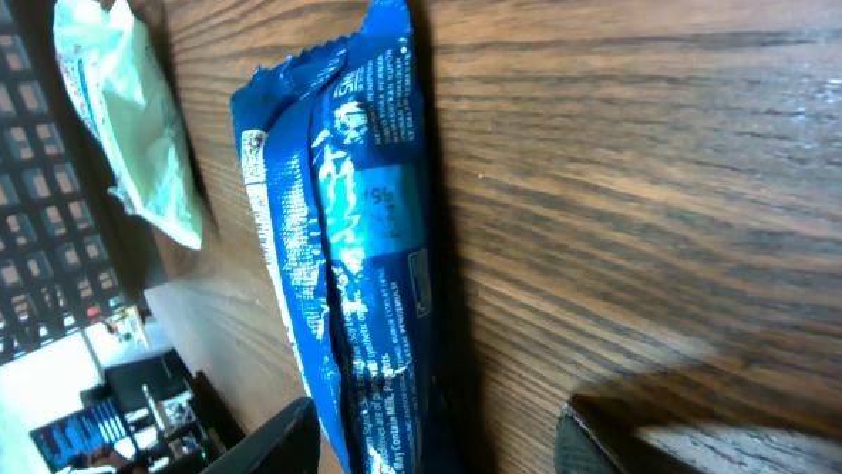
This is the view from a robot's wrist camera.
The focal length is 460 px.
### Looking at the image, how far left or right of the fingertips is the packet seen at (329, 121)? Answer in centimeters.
Left: 2.0 cm.

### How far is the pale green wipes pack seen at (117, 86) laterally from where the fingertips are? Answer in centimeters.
Left: 15.6 cm.

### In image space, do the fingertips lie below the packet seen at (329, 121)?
Yes.

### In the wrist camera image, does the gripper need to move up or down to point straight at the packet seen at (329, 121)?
Up.

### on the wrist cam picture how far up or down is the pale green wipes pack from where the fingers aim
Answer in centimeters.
Up: 5.3 cm.

